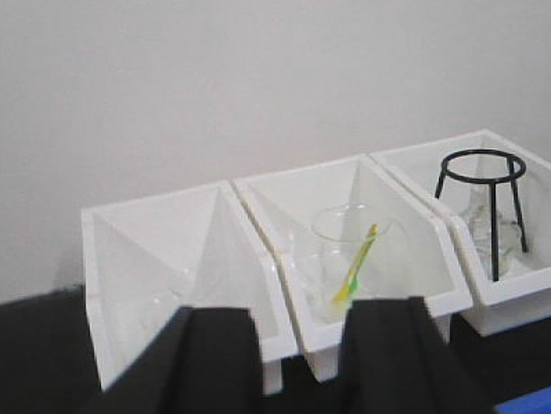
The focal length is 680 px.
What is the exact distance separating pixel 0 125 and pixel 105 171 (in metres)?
0.112

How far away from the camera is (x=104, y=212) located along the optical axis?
692mm

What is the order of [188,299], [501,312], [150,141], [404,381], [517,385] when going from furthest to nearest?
[150,141]
[188,299]
[501,312]
[517,385]
[404,381]

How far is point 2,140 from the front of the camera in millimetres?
696

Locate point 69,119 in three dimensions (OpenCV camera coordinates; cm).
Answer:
(-21.0, -9.0, 70.6)

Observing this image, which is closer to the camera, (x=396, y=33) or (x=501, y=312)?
(x=501, y=312)

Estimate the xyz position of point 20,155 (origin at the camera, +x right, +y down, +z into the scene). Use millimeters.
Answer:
(-260, -53, 707)

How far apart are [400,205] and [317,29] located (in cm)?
22.7

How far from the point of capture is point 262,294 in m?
0.564

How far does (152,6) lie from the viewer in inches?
26.87

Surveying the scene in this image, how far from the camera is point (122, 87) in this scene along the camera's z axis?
0.707 m

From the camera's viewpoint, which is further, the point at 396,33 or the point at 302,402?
the point at 396,33

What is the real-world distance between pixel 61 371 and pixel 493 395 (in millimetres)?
380

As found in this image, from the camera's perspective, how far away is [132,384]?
0.093m

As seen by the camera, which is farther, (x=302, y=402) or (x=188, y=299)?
(x=188, y=299)

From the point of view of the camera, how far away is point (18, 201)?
28.53 inches

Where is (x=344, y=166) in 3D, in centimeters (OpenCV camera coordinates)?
(7.5, -4.4, 74.4)

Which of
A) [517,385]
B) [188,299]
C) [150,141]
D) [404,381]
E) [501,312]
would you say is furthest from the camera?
[150,141]

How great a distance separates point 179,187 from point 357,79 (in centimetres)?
23.8

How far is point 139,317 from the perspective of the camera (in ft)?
2.038

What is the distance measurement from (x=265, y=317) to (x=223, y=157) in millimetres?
255

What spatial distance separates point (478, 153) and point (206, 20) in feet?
1.019

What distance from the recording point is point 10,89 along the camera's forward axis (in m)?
0.679
